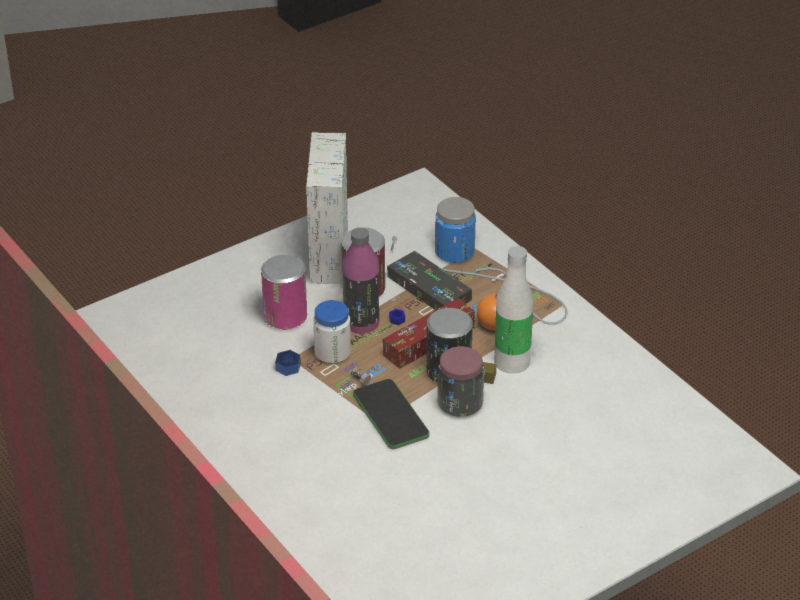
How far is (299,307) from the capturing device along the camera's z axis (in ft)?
10.464

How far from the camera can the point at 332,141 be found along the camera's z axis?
3.274m

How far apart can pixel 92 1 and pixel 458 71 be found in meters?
1.108

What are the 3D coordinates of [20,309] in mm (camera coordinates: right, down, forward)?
(-590, 15, 2954)

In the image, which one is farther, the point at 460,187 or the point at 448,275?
the point at 460,187

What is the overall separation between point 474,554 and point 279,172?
2.410 meters

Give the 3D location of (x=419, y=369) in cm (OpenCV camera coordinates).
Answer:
(3.2, 11.5, 313.4)

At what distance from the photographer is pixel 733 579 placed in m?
3.956

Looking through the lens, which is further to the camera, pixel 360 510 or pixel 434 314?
pixel 434 314

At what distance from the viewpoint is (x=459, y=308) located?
3.195 metres

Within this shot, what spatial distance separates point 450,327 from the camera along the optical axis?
304.6 centimetres

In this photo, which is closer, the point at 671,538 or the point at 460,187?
the point at 671,538

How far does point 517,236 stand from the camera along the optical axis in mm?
4858

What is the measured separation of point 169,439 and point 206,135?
8.890 feet

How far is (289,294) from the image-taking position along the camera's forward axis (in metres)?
3.160

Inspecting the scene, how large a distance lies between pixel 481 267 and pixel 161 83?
7.529ft

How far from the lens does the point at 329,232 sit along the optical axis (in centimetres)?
323.5
